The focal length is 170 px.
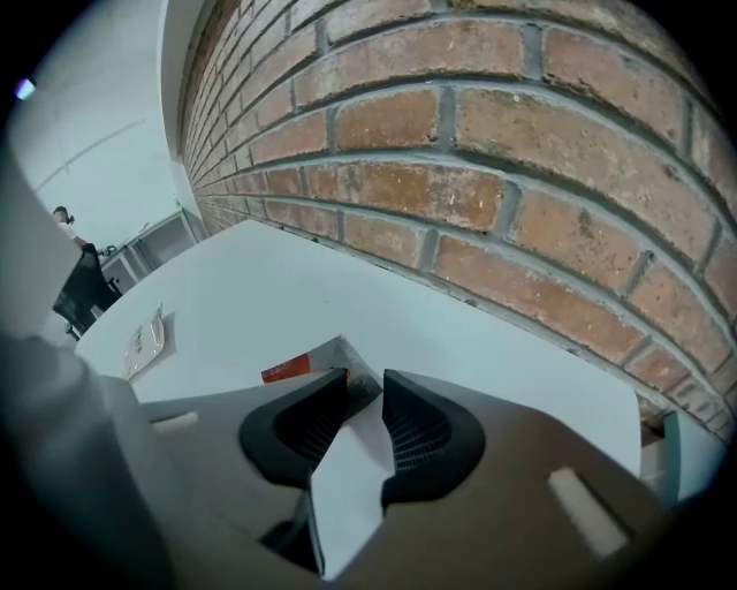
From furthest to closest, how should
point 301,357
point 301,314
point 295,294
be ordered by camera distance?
point 295,294 → point 301,314 → point 301,357

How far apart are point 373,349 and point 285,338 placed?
78 mm

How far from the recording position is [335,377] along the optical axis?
0.097 meters

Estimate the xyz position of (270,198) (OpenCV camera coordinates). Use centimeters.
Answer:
(-19.2, -17.8, 29.1)

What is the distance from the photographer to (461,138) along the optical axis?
8.8 centimetres

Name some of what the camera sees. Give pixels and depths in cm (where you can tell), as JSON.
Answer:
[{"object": "red packet", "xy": [288, 369], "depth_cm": 11.4}, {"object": "pale packet", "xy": [145, 340]}]

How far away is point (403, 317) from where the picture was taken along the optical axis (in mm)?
155

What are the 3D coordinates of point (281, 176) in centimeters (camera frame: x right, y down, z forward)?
(-13.8, -18.0, 23.2)

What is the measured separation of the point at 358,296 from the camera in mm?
176

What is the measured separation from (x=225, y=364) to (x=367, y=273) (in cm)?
17.2

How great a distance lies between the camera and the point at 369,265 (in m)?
0.215

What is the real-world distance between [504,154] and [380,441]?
20.0 cm

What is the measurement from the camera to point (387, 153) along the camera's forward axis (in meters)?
0.127

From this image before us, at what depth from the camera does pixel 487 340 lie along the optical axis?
131 millimetres

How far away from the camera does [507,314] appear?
13.7cm

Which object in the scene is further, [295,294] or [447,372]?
[295,294]

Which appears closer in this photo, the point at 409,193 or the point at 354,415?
the point at 354,415

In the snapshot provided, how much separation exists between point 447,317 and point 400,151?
0.152 metres
